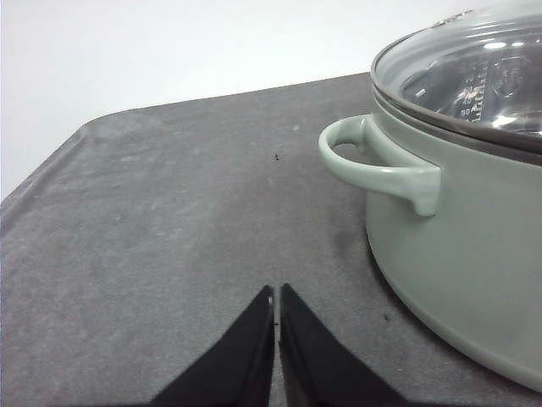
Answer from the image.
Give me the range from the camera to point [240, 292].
11.6 inches
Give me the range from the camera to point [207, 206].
16.0 inches
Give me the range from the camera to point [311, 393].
2.8 inches
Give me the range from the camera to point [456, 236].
6.7 inches
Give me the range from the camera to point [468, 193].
6.2 inches
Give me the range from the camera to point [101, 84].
28.2 inches
